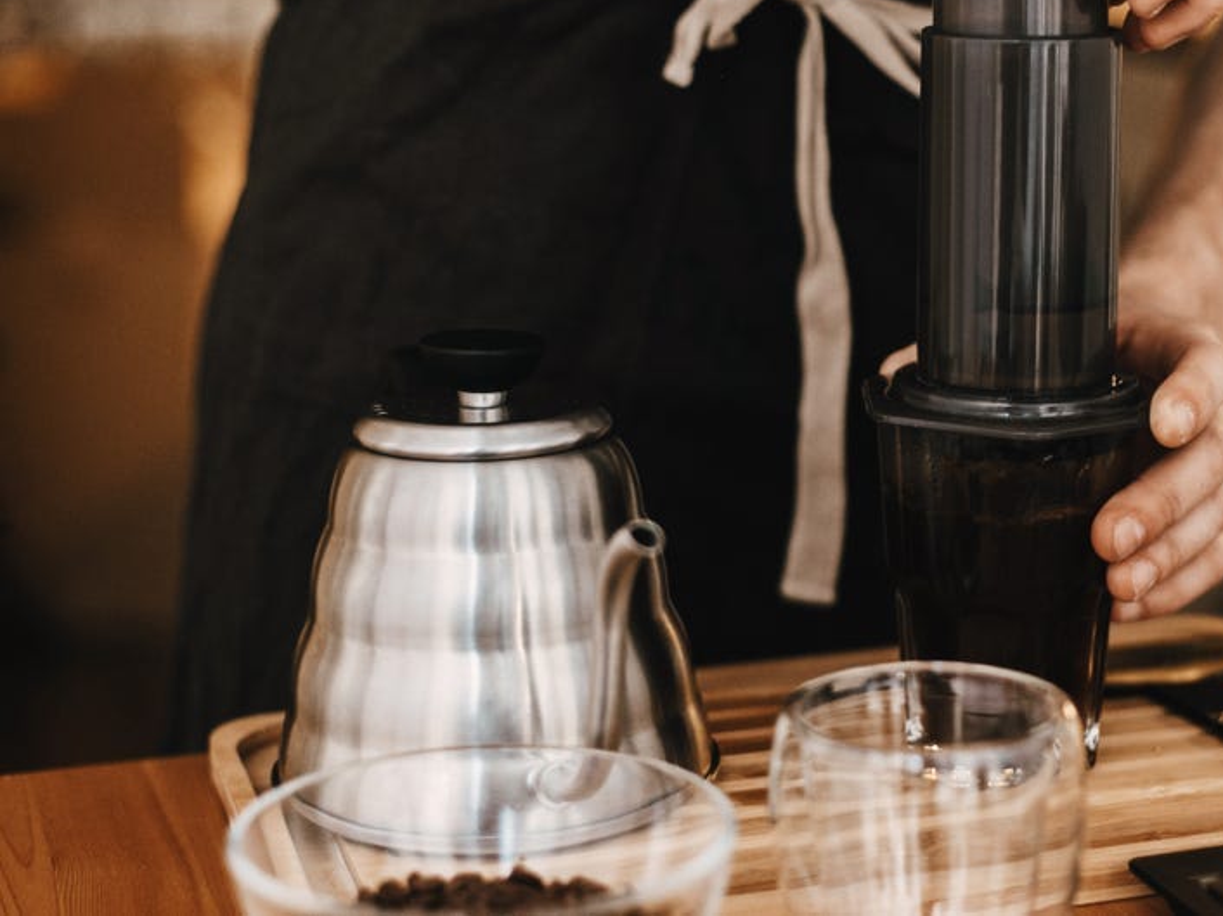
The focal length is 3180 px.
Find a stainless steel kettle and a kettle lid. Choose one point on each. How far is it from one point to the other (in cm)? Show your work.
Stainless steel kettle: at (489, 579), depth: about 104.6 cm
Kettle lid: at (475, 400), depth: about 106.2 cm
Difference in the image plane: about 5.9 cm
Depth difference = 106.2 - 104.6 = 1.6 cm
Straight-line distance = sqrt(difference in the image plane^2 + depth difference^2) = sqrt(5.9^2 + 1.6^2) = 6.1 cm
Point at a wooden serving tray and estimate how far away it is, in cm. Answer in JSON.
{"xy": [1125, 783], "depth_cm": 111.1}
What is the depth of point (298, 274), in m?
1.462
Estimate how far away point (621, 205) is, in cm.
143.9
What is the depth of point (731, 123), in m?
1.438
